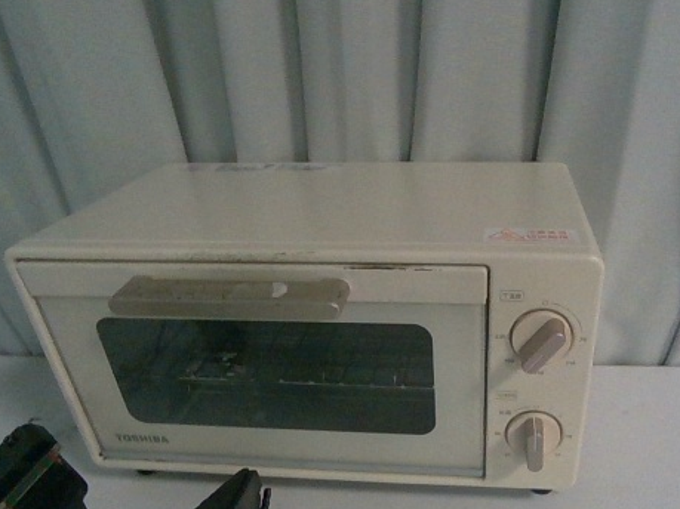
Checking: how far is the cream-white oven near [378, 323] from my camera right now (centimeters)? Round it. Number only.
36
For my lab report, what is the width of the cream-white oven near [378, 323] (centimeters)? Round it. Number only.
25
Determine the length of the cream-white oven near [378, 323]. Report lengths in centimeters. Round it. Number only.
36
